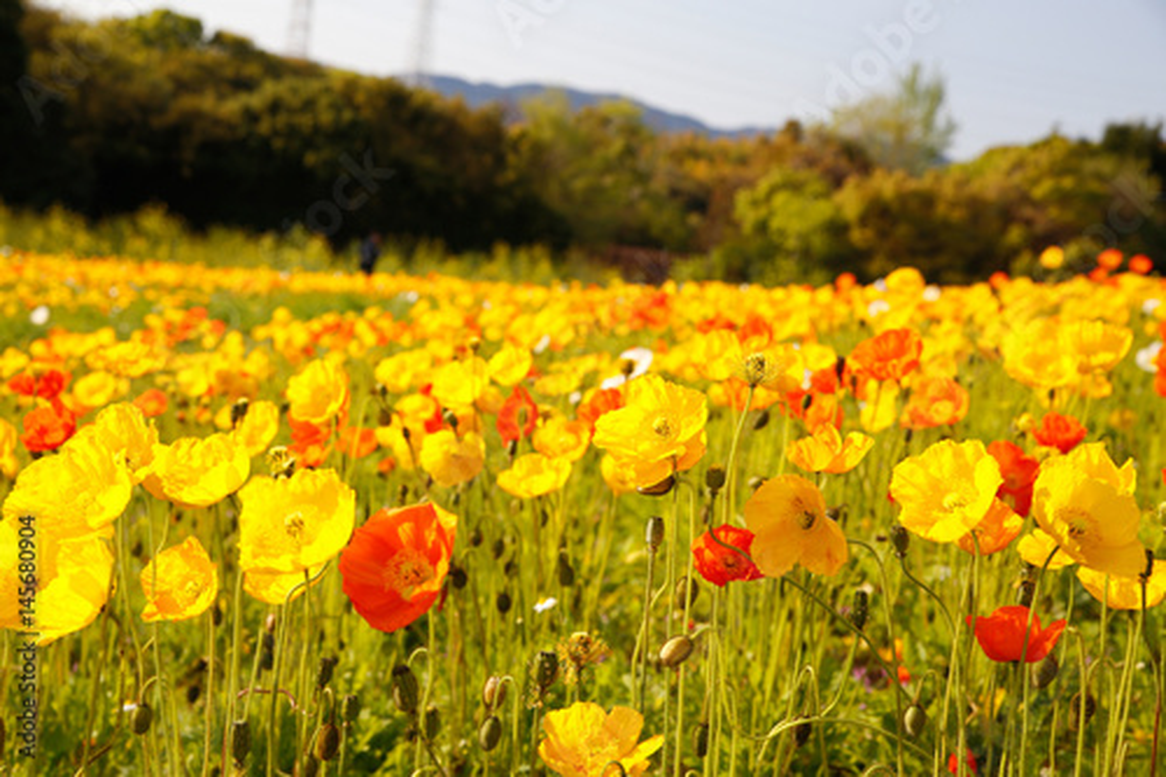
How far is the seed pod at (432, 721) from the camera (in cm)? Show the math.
Endpoints: (432, 706), (432, 739)
Real span ≈ 3.5 cm
Span in the image = 739 - 706 = 33 px
Focal length ≈ 890 px
Distance from the camera = focal length × real span / span in the image = 890 × 3.5 / 33 = 94.4 cm
